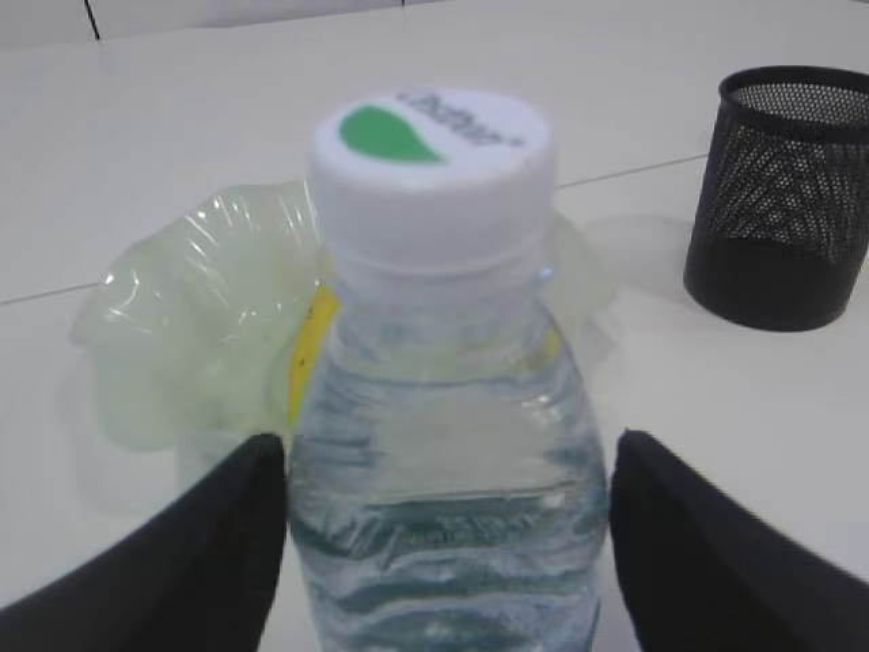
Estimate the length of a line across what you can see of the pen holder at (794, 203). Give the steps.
Real span: about 13.2 cm
Opposite edges: (762, 329), (814, 67)
Apparent span = sqrt((814 - 762)^2 + (329 - 67)^2) = 267 px
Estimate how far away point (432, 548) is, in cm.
10.5
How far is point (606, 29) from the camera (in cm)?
77.9
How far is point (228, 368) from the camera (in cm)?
30.9
